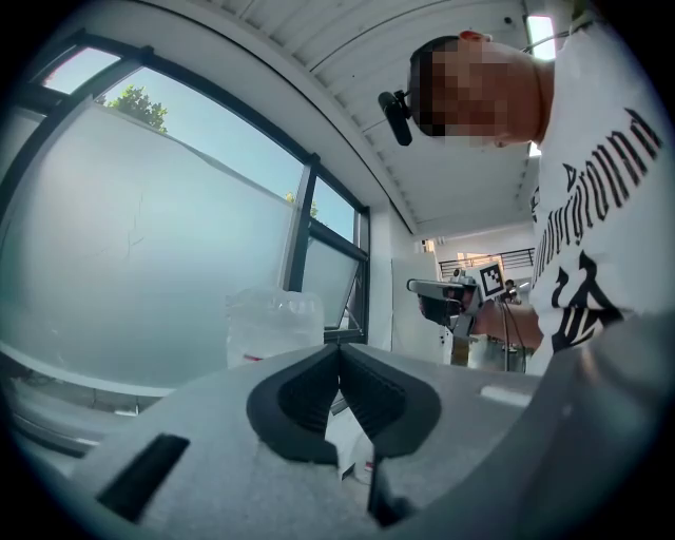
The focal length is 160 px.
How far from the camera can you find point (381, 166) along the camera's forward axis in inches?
60.79

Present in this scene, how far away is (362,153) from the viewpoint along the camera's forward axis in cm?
133.3

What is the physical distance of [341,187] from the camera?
1.648 metres

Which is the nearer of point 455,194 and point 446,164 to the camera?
point 446,164

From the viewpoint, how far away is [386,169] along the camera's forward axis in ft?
5.478

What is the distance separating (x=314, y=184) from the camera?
1.205 metres

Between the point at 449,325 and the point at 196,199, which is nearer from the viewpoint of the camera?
the point at 449,325

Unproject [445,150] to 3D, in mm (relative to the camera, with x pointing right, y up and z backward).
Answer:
(1168, 1260, -1291)

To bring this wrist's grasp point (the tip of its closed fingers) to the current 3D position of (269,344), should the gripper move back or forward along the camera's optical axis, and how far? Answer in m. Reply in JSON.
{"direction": "forward", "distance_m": 0.203}

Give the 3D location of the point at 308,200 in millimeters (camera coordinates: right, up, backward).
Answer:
(-217, 493, -1129)

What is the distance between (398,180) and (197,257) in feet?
7.233

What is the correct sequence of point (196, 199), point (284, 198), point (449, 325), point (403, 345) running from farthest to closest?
point (403, 345), point (284, 198), point (196, 199), point (449, 325)

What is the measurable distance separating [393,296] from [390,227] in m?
0.810

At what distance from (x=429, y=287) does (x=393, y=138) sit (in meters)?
1.752

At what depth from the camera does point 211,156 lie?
675mm

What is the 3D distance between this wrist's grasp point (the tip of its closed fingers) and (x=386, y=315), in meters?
1.495

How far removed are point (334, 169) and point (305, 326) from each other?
1.576m

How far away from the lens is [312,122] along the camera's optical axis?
1.008 metres

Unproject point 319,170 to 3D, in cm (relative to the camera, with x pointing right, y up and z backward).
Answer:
(-17.7, 92.5, -138.3)

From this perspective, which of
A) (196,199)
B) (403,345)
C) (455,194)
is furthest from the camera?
(455,194)

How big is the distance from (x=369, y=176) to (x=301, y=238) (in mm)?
1128

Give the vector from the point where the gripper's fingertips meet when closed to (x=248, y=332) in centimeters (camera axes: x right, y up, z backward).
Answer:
(-20.6, -9.4, -20.2)

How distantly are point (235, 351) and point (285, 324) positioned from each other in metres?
0.139

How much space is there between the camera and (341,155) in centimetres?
132.5

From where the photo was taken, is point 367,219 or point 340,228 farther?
point 367,219

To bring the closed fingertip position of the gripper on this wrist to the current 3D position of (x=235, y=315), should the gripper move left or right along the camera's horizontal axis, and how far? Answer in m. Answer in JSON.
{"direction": "left", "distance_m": 0.244}

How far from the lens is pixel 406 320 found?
1.348 meters
